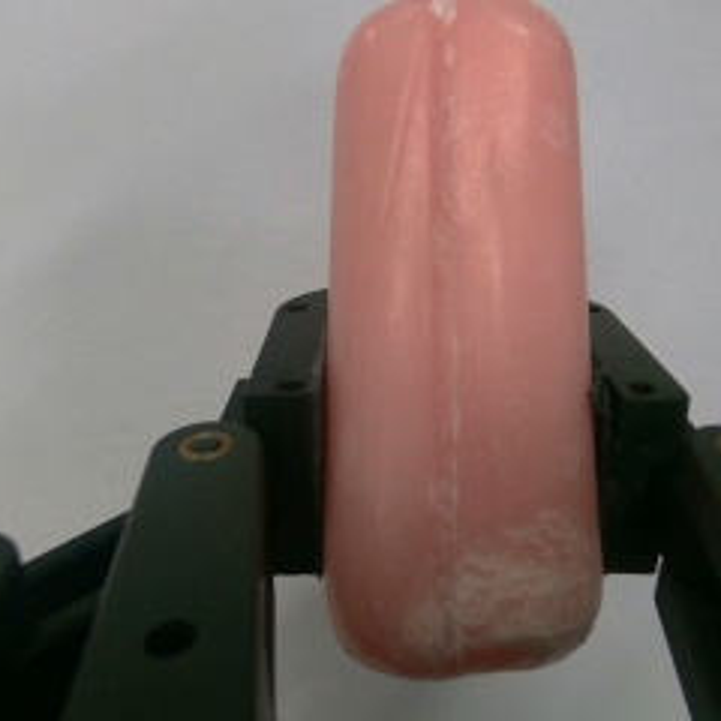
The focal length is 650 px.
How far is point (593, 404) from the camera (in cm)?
8.4
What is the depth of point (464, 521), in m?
0.073
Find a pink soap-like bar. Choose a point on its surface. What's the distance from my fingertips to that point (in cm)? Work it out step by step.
Where the fingertips would meet: at (452, 404), depth: about 11.4 cm
Pink soap-like bar: at (461, 458), depth: about 7.5 cm
Ahead = object depth - fingertip depth = 7.5 - 11.4 = -3.9 cm
Right of the fingertips: about -0.2 cm
Down from the fingertips: about 0.4 cm
Total distance = sqrt(ahead^2 + right^2 + down^2) = sqrt((-3.9)^2 + (-0.2)^2 + 0.4^2) = 3.9 cm
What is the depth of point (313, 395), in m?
0.080
